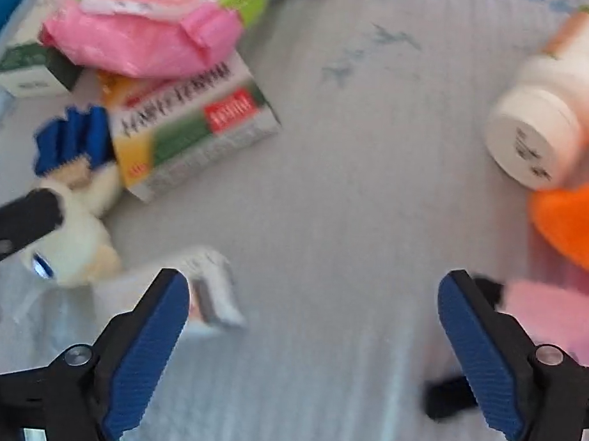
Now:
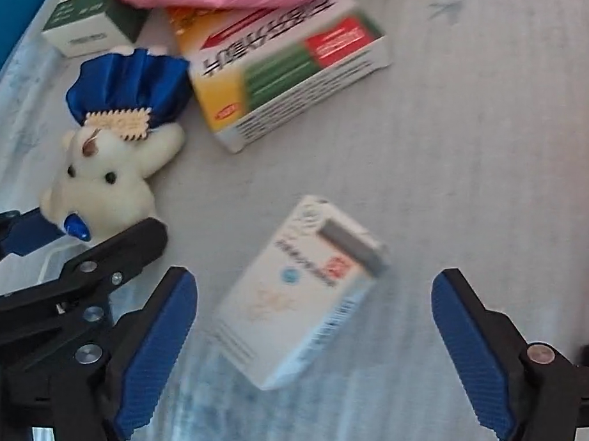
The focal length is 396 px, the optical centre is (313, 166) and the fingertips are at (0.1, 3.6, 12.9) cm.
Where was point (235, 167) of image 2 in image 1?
[145, 217]
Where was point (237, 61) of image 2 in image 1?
[148, 123]
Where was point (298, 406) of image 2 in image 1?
[193, 414]
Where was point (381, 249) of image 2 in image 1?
[254, 292]
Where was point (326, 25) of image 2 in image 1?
[222, 94]
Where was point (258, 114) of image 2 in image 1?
[162, 173]
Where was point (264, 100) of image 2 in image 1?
[166, 161]
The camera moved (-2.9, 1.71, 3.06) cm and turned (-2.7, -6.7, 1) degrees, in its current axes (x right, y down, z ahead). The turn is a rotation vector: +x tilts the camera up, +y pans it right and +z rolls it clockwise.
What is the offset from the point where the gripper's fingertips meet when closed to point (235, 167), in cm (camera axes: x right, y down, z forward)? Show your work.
Match in image 1: (145, 217)
Lens distortion: too large to triangulate
Depth by eye ≈ 17.0 cm
Right of the camera = (x − centre x) × depth / focal length = (235 − 313) × 17.0 / 396 = -3.3 cm
Down from the camera = (y − centre y) × depth / focal length = (167 − 166) × 17.0 / 396 = 0.0 cm
From the fingertips = (right, down, depth) − fingertips = (-3.3, 0.0, 17.0) − (0.1, 3.6, 12.9) = (-3.4, -3.6, 4.1) cm
Between the fingers? no
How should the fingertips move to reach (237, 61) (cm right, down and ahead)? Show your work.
Match in image 1: (148, 123)
Lens distortion: small
With the camera's turn undone = (148, 123) rotated by (2.7, 6.7, -1) degrees = (198, 109)
Shift in y = 109 − 61 = 48 px
Pixels from centre = 109 − 166 = -57 px
Depth = (focal length × move down − pixels from centre × move ahead) / shift = (396 × 1.71 − (-57) × 3.06) / 48 = (677.16 − (-174.42)) / 48 = 851.58 / 48 = 17.7 cm
Right of the camera ≈ -3.5 cm
Down from the camera ≈ -4.9 cm
From the fingertips = (right, down, depth) − fingertips = (-3.5, -4.9, 17.7) − (0.1, 3.6, 12.9) = (-3.6, -8.5, 4.8) cm
Between the fingers? no
